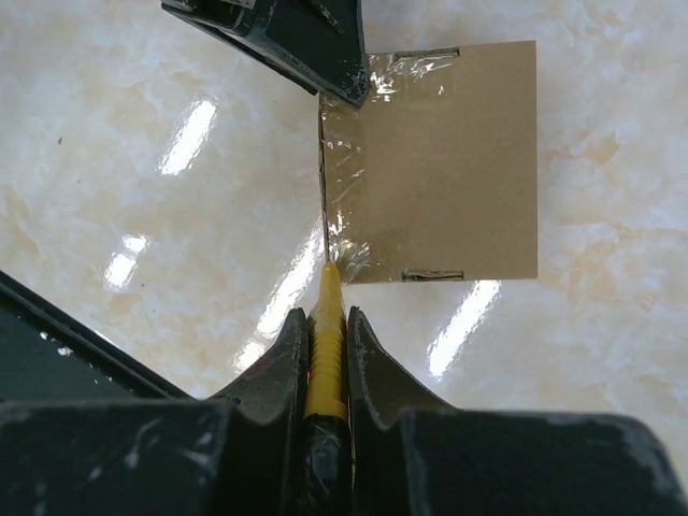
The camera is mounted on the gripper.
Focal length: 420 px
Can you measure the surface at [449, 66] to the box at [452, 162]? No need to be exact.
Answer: 5 centimeters.
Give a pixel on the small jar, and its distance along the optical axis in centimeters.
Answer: I don't see a small jar.
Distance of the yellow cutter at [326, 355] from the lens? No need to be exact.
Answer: 11 centimeters.
